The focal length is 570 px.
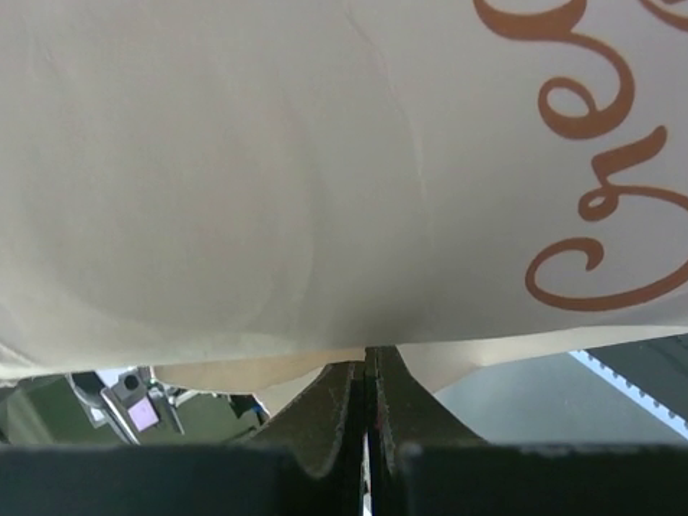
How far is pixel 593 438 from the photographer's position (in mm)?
421

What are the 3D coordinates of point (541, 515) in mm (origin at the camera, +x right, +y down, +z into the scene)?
(11, 14, 30)

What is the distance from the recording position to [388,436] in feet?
0.257

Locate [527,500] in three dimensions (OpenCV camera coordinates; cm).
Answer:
(1.0, 1.4, 3.1)

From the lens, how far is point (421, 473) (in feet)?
0.110

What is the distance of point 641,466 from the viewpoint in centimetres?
3.2

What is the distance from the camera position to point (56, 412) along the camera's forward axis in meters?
4.311

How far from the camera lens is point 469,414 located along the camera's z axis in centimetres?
59.1

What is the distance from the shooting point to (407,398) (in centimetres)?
9.4

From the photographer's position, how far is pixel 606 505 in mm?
30

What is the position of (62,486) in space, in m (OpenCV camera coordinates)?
(-0.016, 0.013, 0.033)

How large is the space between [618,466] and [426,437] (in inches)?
1.87

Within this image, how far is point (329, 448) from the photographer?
2.84 inches

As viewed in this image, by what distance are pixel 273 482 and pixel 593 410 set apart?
17.05 inches

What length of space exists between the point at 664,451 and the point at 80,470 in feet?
0.113

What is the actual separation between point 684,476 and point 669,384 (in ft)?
1.177

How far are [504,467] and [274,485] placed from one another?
0.014 metres
